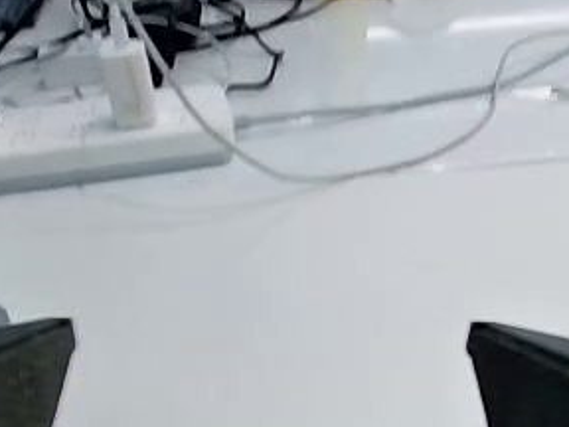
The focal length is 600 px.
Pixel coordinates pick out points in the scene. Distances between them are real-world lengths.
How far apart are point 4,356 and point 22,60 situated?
0.650m

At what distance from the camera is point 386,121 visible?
485mm

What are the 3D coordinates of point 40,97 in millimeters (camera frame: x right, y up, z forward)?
(-229, 107, 580)

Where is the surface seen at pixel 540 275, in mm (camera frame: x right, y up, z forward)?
(129, -32, 309)

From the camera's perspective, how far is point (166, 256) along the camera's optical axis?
0.344 metres

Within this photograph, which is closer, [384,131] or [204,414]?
[204,414]

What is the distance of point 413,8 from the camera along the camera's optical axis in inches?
28.98

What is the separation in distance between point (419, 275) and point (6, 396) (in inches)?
10.36

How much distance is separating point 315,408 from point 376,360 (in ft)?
0.128

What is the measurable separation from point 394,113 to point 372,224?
0.163 metres

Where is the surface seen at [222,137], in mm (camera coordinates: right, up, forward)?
(-44, 52, 437)

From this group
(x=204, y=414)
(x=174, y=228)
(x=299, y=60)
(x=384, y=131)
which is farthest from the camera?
(x=299, y=60)

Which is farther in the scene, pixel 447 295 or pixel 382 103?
pixel 382 103

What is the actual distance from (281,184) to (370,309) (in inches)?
5.56

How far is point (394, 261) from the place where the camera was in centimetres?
32.6

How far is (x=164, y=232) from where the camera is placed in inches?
14.41

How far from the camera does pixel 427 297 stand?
0.977ft

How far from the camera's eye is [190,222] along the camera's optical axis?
37.4 cm

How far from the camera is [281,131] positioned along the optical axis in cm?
48.3

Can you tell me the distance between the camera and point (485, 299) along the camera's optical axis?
294 millimetres

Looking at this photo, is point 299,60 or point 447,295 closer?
point 447,295

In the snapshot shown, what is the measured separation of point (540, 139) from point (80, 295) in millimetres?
326

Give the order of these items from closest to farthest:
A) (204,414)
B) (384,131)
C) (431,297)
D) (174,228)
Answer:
(204,414) < (431,297) < (174,228) < (384,131)
